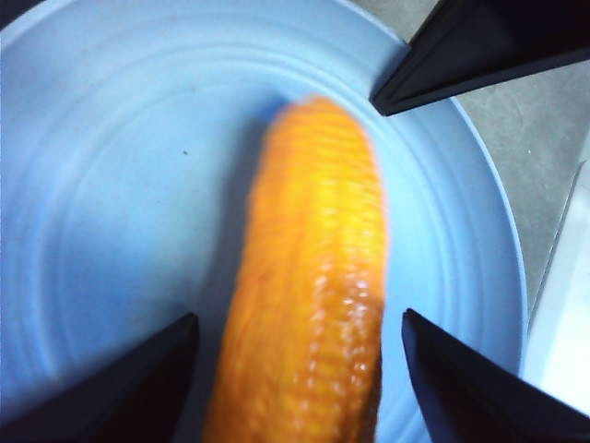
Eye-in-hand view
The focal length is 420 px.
Work out how far the spot at column 149, row 62 is from the camera's viewpoint. I need it in cm. Reply in plain English. -> It's roughly 13.8 cm from the lens.
Work out how far the cob seen at column 313, row 304 is from the camera's viewpoint. I need it in cm. Reply in plain English. -> It's roughly 10.9 cm from the lens.
Work out how far the spot at column 572, row 341 is from the camera's viewpoint. I need it in cm. Reply in plain English. -> It's roughly 31.2 cm from the lens.
Work out how far the spot at column 100, row 276 is from the camera's viewpoint. I need it in cm. Reply in plain English. -> It's roughly 12.9 cm from the lens.
Work out how far the spot at column 299, row 234 is from the camera's viewpoint. I need it in cm. Reply in plain English. -> It's roughly 11.6 cm from the lens.
Work out how far the spot at column 270, row 114 is from the camera's viewpoint. I need it in cm. Reply in plain English. -> It's roughly 16.6 cm from the lens.
How far back from the lens is the spot at column 63, row 381 in cm? Reply in plain English. -> The camera is 11.8 cm from the spot at column 63, row 381.
What depth does the camera see the spot at column 556, row 243 at in cm? Reply in plain English. -> Approximately 33.0 cm.
